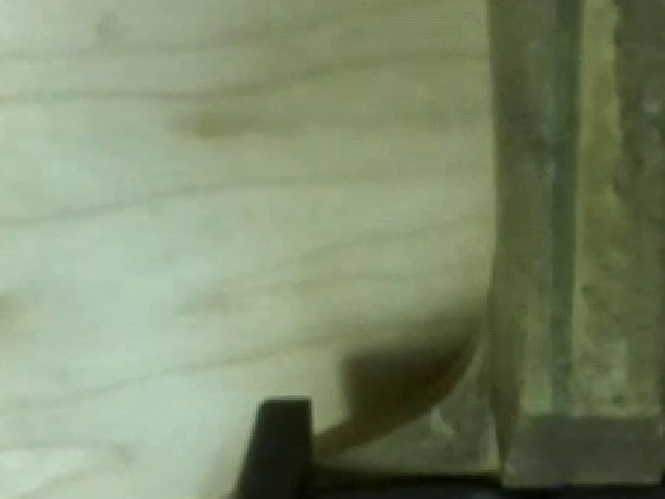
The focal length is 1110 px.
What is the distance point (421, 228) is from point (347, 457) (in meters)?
0.035

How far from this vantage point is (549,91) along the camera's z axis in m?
0.128

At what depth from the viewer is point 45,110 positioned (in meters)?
0.149

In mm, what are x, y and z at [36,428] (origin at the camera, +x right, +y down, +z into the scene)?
(-46, 29, 177)

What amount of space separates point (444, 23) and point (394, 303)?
1.68 inches

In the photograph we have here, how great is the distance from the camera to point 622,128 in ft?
0.424

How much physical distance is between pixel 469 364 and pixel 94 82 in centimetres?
6.3

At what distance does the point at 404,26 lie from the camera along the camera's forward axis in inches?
5.54

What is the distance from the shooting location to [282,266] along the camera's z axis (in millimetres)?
160

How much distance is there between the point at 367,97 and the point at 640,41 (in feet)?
0.122

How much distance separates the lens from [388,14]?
140 mm

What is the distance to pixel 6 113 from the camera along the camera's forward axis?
150 mm

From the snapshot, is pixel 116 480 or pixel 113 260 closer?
pixel 113 260

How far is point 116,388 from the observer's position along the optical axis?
0.563 ft

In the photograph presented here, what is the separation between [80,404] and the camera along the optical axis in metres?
0.174

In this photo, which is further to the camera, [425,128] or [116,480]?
[116,480]

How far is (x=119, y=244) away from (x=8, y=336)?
0.024m

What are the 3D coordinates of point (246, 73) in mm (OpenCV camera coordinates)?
(-11, -23, 145)

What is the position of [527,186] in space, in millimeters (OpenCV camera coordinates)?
(24, -8, 136)
